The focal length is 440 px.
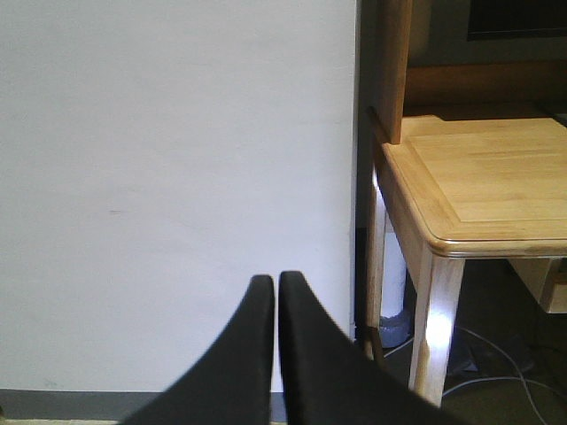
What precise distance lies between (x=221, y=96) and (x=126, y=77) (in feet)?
0.522

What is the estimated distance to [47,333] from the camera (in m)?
1.009

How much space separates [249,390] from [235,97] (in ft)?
2.282

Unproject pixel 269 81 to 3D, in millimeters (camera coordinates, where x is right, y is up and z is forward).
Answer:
(-8, 185, 718)

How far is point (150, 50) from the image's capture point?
706 millimetres

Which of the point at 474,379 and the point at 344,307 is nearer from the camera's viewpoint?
the point at 344,307

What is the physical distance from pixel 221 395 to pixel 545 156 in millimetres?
741

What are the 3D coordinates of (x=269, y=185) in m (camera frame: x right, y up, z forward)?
(-0.009, 0.016, 0.803)

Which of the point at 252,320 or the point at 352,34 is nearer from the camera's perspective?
the point at 252,320

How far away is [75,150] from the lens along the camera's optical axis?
0.793 m

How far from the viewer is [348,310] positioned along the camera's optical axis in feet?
3.023

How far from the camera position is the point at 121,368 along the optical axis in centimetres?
104.2

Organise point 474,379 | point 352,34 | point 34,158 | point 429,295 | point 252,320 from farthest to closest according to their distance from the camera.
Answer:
point 474,379 > point 34,158 > point 352,34 > point 429,295 > point 252,320

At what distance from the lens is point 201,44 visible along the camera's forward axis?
69.7cm

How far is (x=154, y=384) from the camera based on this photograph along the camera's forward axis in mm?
1059

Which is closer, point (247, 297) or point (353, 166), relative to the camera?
point (247, 297)

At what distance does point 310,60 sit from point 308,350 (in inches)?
26.21

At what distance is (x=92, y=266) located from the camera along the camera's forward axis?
910 mm

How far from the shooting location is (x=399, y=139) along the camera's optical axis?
757 mm

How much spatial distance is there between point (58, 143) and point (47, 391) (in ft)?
2.256

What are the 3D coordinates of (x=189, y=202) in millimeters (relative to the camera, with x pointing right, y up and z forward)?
(-161, -15, 828)

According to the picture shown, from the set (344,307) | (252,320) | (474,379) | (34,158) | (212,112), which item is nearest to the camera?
(252,320)

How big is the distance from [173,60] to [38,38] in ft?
0.703
